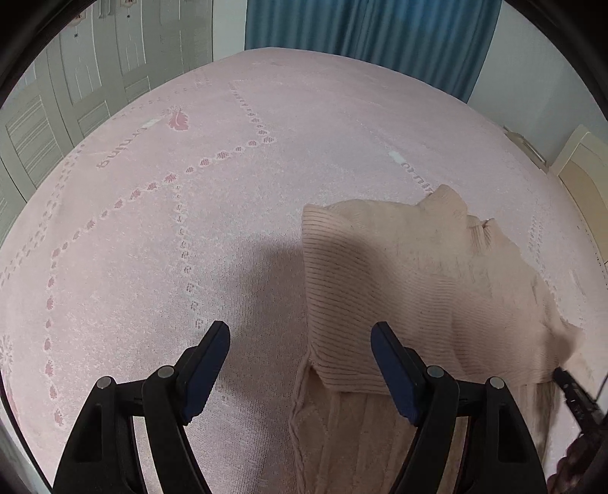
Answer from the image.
Camera distance of point column 416, row 276?
[A] 0.096 m [B] 0.205 m [C] 0.045 m
[B] 0.205 m
Estimate how far point column 417, row 300 lies from point column 288, row 395 in the physical scene.
[A] 0.131 m [B] 0.240 m
[A] 0.131 m
Which is at less depth: point column 271, row 360 or point column 394, row 355?
[A] point column 271, row 360 [B] point column 394, row 355
[B] point column 394, row 355
how far away is point column 288, row 395 from the camera in this shot
[A] 0.147 m [B] 0.080 m
[A] 0.147 m
distance from camera to point column 417, row 300?
[A] 0.873 m [B] 0.309 m [C] 0.184 m [D] 0.520 m
[C] 0.184 m
distance camera point column 117, row 260
[A] 0.184 m [B] 0.360 m
[A] 0.184 m
Camera distance of point column 213, row 220?
[A] 0.121 m [B] 0.217 m
[B] 0.217 m
